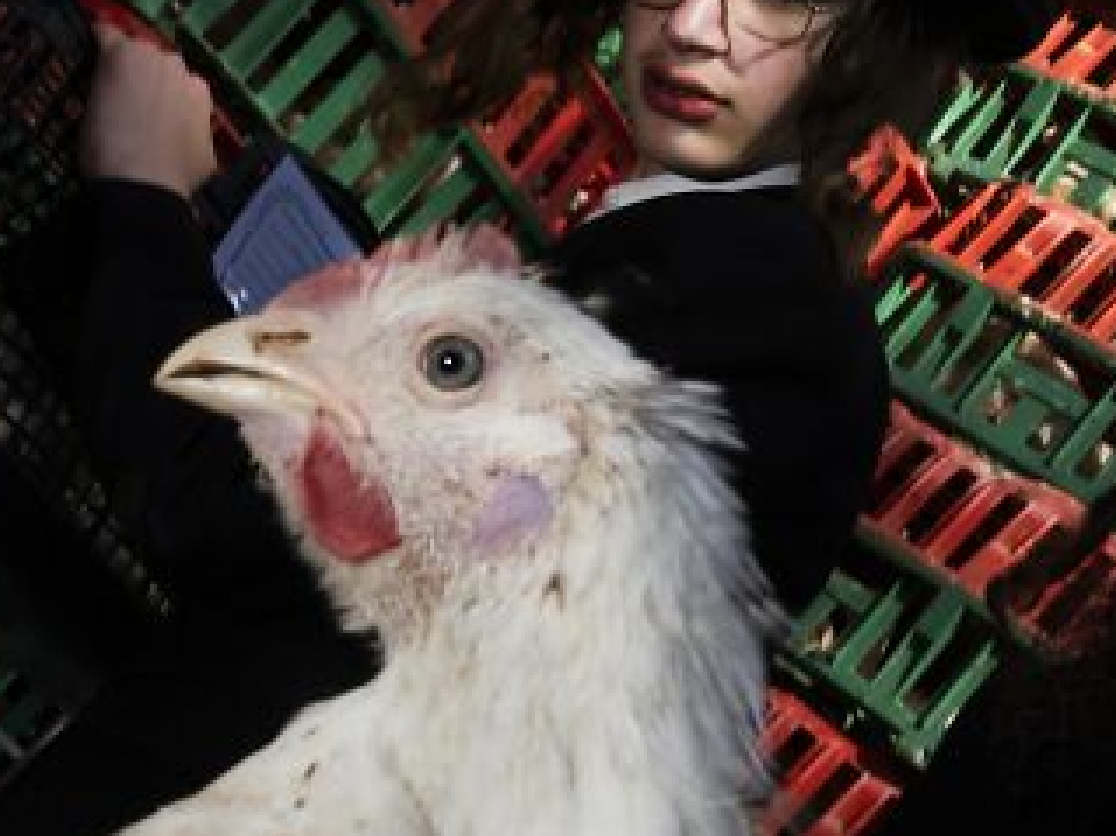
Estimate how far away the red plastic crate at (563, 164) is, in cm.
211.3
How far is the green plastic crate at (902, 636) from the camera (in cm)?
218.0
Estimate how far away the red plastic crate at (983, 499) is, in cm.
223.4
